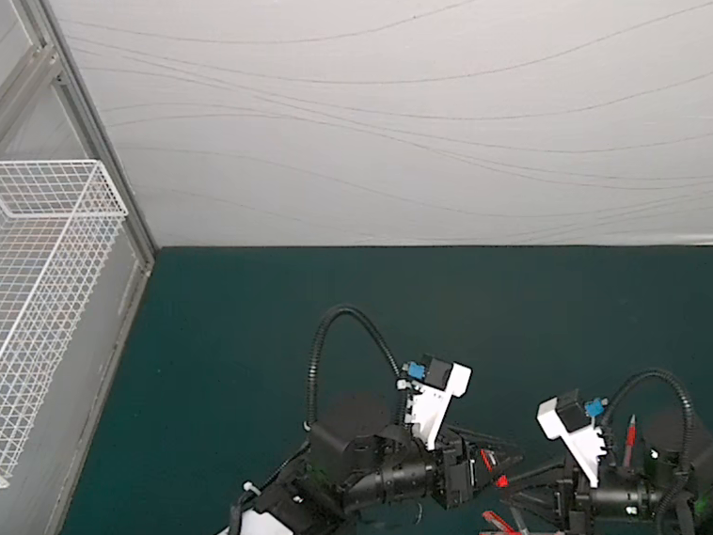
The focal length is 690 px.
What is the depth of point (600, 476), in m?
0.706
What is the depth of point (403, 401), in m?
0.683
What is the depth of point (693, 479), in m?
0.622
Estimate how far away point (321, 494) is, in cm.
64.6
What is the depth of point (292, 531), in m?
0.592
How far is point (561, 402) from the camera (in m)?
0.697
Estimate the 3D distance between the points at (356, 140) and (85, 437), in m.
0.618
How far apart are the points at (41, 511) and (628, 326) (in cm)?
91.7
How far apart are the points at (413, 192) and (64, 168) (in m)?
0.542
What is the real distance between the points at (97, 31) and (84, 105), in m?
0.118
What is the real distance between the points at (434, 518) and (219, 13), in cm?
71.6
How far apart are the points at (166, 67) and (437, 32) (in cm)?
39.4
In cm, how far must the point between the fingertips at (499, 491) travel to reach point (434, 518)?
8.4
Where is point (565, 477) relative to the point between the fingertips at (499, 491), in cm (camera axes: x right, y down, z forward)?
6.4, -2.7, -4.8
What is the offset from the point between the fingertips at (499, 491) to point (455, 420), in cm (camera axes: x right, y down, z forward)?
-4.9, -8.6, -5.5
